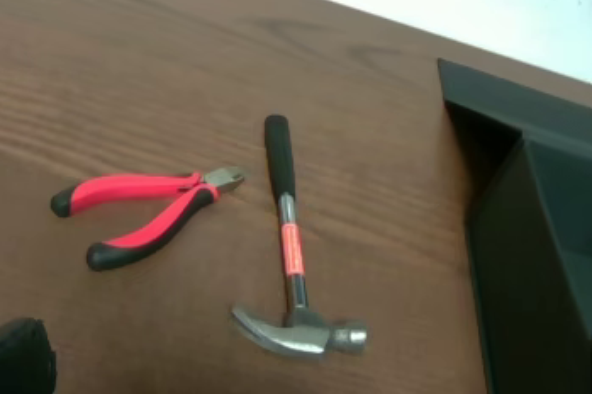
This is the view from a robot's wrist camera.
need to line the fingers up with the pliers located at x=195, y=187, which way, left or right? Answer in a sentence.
The pliers located at x=195, y=187 is positioned to the gripper's left.
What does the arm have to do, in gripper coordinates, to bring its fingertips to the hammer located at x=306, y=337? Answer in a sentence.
The hand-frame displacement from the fingertips to the hammer located at x=306, y=337 is 1cm to the left, 12cm down and 13cm forward.
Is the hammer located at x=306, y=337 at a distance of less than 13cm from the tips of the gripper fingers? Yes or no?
no
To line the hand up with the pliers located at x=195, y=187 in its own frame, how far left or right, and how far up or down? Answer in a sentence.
Aligning the claw with the pliers located at x=195, y=187 in the gripper's own frame takes 7cm to the left and 8cm down.
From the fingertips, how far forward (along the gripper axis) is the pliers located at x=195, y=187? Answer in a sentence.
The approach depth from the fingertips to the pliers located at x=195, y=187 is about 21cm.
